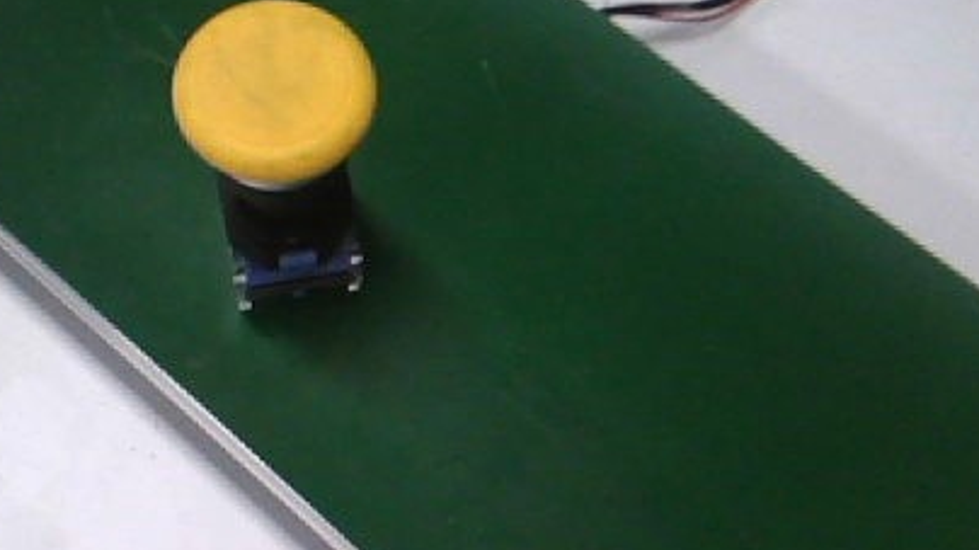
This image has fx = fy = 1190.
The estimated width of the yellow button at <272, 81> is 3.6 centimetres.
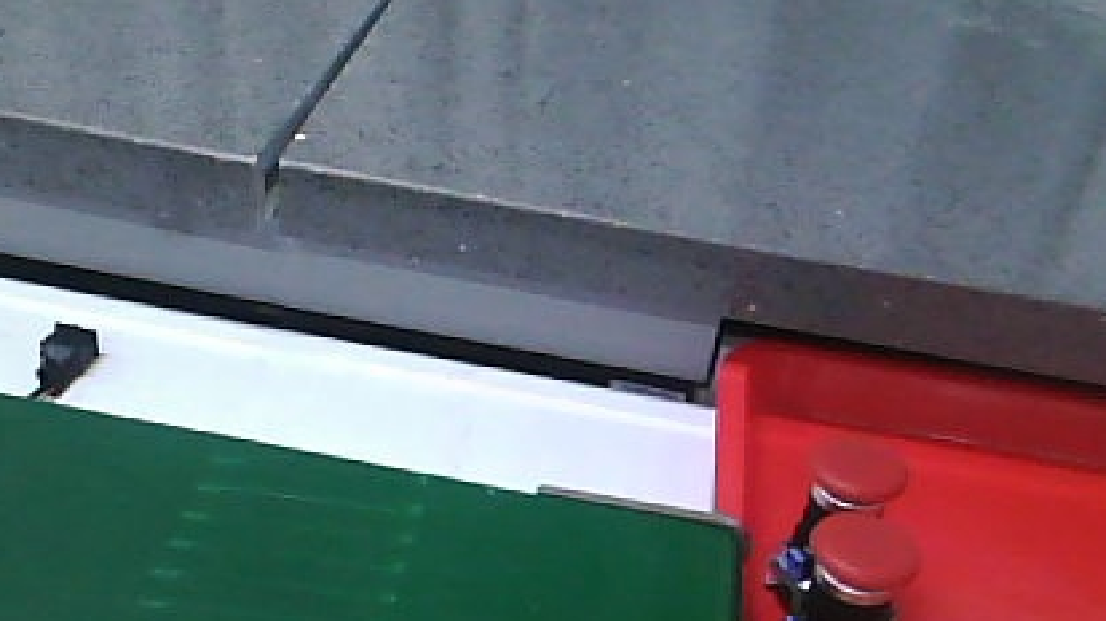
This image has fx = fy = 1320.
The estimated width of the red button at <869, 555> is 3.5 centimetres.
